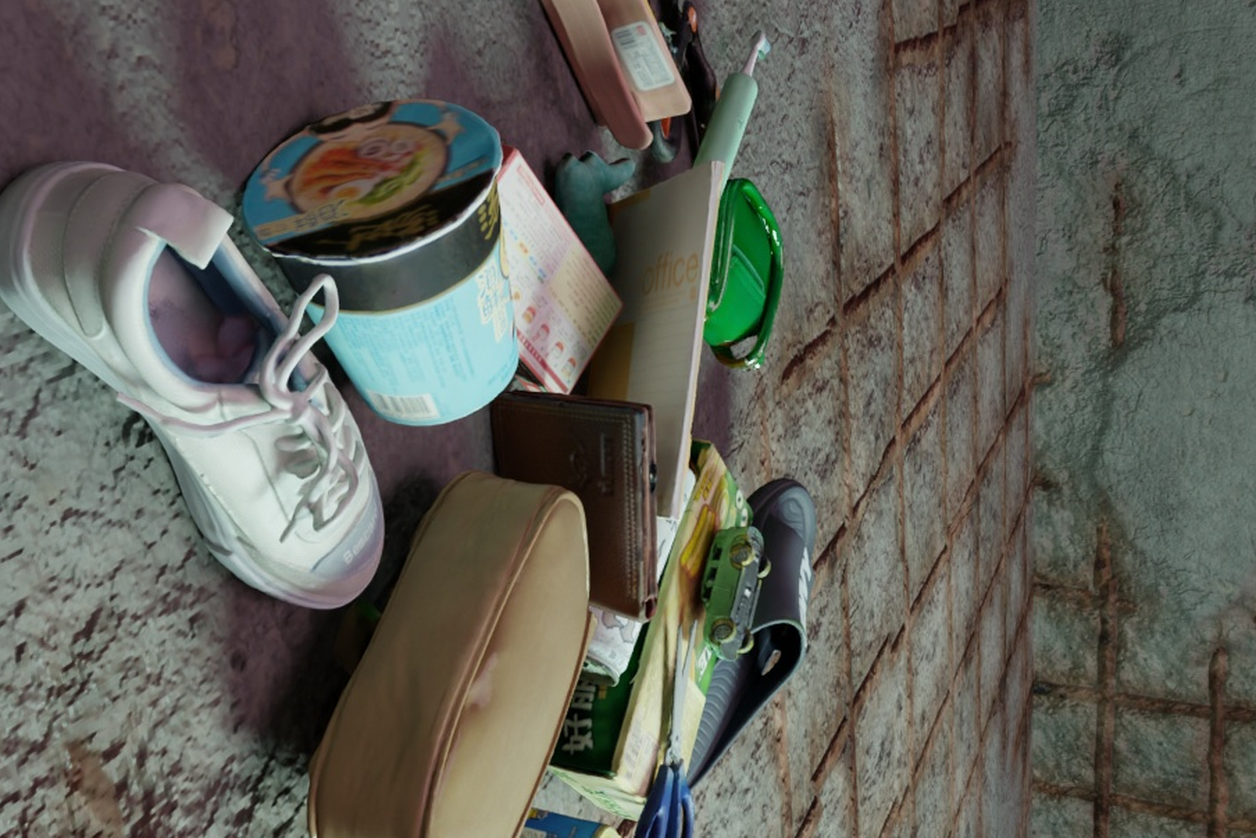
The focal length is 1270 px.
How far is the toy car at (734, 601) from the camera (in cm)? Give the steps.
Edges: (749, 526), (719, 658)
Real size ≈ 9.2 cm
Size in pixels = √((749 − 719)² + (658 − 526)²) = 135 px
Depth = focal length × real size / size in pixels = 1270 × 9.2 / 135 = 86.5 cm
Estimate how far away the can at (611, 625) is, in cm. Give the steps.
Edges: (687, 469), (598, 679)
Real size ≈ 14.5 cm
Size in pixels = √((687 − 598)² + (679 − 469)²) = 228 px
Depth = focal length × real size / size in pixels = 1270 × 14.5 / 228 = 80.8 cm
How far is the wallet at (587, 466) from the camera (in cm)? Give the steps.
Edges: (590, 397), (591, 604)
Real size ≈ 11.7 cm
Size in pixels = √((591 − 590)² + (604 − 397)²) = 207 px
Depth = focal length × real size / size in pixels = 1270 × 11.7 / 207 = 71.8 cm
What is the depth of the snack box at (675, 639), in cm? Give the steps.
Edges: (743, 494), (593, 805)
Real size ≈ 23.7 cm
Size in pixels = √((743 − 593)² + (805 − 494)²) = 345 px
Depth = focal length × real size / size in pixels = 1270 × 23.7 / 345 = 87.2 cm
